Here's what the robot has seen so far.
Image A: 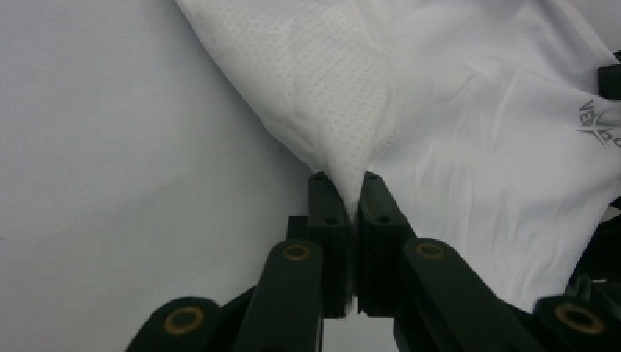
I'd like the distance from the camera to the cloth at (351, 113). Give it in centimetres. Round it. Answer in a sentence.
The camera's distance to the cloth at (351, 113) comes out to 10 centimetres.
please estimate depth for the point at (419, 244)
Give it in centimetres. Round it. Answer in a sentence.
In camera coordinates, the point at (419, 244) has a depth of 7 centimetres.
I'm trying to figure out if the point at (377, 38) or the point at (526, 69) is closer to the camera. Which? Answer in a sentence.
In the depth comparison of the point at (377, 38) and the point at (526, 69), the closer one is the point at (377, 38).
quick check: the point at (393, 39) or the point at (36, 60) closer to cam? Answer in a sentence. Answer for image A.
The point at (393, 39) and the point at (36, 60) differ in depth, and the closer of them is the point at (36, 60).
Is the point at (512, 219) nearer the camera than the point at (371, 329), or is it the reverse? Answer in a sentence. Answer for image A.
Looking at the point at (512, 219) and the point at (371, 329), the camera sits closer to the point at (371, 329).
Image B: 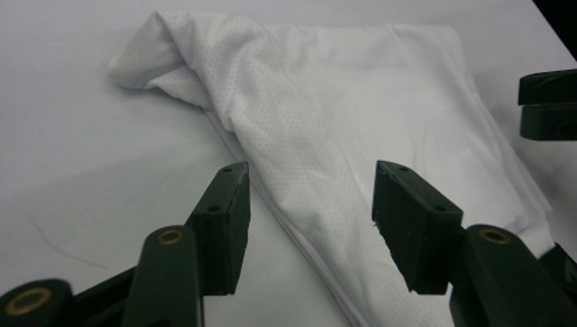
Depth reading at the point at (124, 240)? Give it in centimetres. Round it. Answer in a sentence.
From the viewpoint of this photo, the point at (124, 240) is 13 centimetres away.
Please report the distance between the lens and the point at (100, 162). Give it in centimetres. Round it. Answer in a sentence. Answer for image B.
The distance from the camera to the point at (100, 162) is 13 centimetres.
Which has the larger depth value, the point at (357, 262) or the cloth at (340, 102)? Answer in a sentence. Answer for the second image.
Ranking the point at (357, 262) and the cloth at (340, 102) by depth, the farther comes out as the cloth at (340, 102).
